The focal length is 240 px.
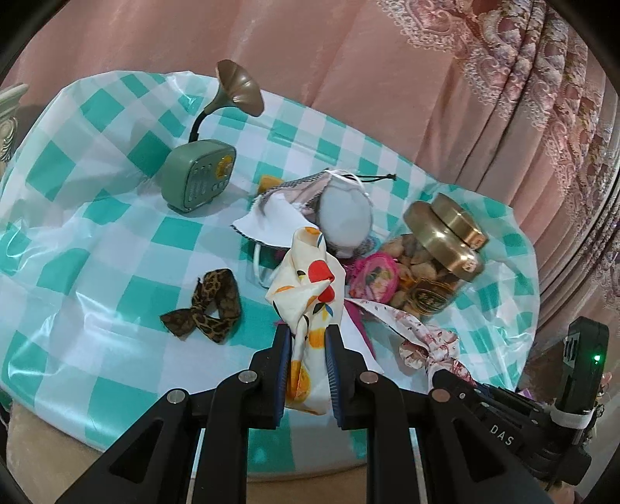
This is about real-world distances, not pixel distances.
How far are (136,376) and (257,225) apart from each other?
207 millimetres

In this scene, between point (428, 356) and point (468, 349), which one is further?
point (468, 349)

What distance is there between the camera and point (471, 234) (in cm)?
23.1

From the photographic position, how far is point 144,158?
260 mm

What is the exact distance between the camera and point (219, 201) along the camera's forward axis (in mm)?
353

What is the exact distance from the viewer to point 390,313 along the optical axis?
24.0 cm

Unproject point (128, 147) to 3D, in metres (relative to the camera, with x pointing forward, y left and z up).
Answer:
(0.232, 0.245, 0.164)

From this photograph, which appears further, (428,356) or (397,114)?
(397,114)

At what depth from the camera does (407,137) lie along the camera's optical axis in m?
0.547

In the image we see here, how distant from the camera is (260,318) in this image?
9.24 inches

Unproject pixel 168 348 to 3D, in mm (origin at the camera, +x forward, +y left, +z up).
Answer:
(170, 116, -69)

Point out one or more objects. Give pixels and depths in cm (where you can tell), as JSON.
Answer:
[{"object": "teal checked tablecloth", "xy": [97, 163]}, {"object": "white-grey mask", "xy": [345, 216], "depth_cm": 32.0}, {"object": "leopard-print bow", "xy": [215, 306], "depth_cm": 21.8}, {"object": "horn", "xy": [197, 175], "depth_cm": 27.1}]

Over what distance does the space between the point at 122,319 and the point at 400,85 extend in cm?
68.5

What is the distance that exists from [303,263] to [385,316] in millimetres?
146

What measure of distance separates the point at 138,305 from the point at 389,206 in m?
0.581

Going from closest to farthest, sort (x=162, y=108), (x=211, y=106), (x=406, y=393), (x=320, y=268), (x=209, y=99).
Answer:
(x=406, y=393) < (x=320, y=268) < (x=211, y=106) < (x=162, y=108) < (x=209, y=99)

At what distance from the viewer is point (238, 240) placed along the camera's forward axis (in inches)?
11.96

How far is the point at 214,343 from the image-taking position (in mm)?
194
